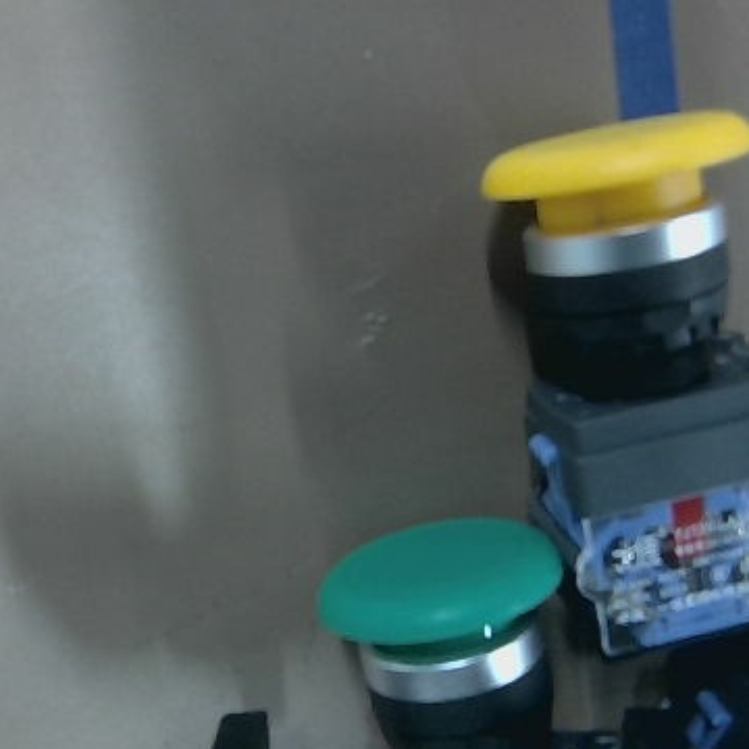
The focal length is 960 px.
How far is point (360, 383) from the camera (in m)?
0.165
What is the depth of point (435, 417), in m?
0.168
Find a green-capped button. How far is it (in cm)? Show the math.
Pixel: (452, 579)
Edge pixels: (319, 597), (561, 567)
Size in pixels = √((561 - 319)² + (597 - 567)²) = 244 px
Actual size ≈ 3.7 cm
Distance from the camera = focal length · actual size / size in pixels = 960 · 3.7 / 244 = 14.6 cm
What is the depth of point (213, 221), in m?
0.157
